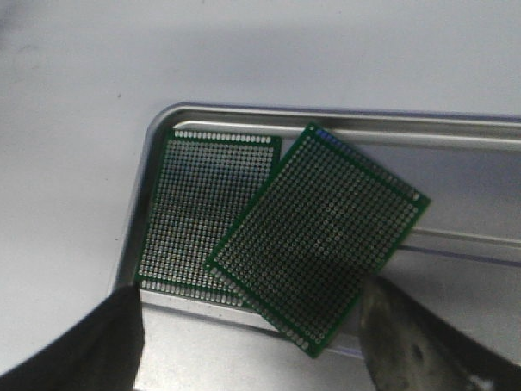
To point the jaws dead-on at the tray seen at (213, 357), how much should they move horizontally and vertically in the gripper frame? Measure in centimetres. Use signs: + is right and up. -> (-1.6, -5.9)
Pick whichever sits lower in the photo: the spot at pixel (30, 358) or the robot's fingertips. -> the spot at pixel (30, 358)
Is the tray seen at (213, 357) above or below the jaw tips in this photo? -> below
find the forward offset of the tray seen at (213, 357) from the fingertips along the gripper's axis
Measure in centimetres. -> 5.1
